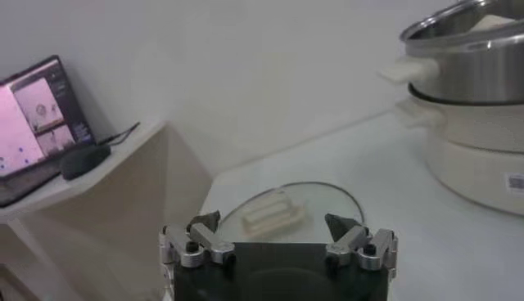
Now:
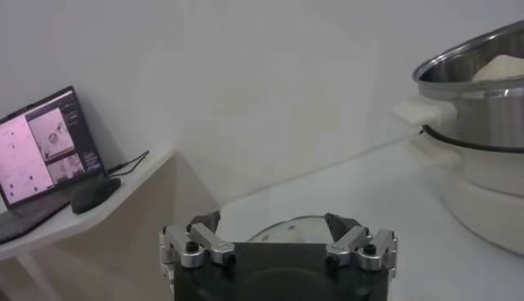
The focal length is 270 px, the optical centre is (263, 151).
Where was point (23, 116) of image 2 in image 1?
[7, 87]
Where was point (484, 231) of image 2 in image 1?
[463, 188]
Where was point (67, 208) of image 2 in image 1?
[58, 177]
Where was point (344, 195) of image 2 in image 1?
[333, 163]
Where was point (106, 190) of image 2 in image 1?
[96, 156]
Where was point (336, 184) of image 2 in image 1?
[326, 153]
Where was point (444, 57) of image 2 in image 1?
[433, 20]
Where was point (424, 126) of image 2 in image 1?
[409, 86]
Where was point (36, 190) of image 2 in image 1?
[27, 162]
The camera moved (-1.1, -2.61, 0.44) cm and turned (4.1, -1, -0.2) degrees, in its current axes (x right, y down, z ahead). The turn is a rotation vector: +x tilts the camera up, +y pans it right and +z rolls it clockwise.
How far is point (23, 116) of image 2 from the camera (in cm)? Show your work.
In image 1: (7, 87)
Lens distortion: small
With the camera's turn undone = (7, 87) rotated by (-4.1, 1, 0.2) degrees = (19, 107)
Shift in y = 107 - 116 = -9 px, too small to triangulate
Estimated depth ≈ 70.6 cm
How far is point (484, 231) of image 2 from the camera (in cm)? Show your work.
In image 1: (463, 188)
Lens distortion: small
With the camera's turn undone = (463, 188) rotated by (-4.1, 1, 0.2) degrees = (473, 209)
Shift in y = 209 - 231 = -22 px
Pixels from centre = 209 - 151 = 58 px
Depth = (focal length * move down - pixels from centre * move ahead) / shift = (270 * (-2.61) - 58 * 0.44) / (-22) = (-704.7 - 25.52) / (-22) = -730.22 / (-22) = 33.2 cm
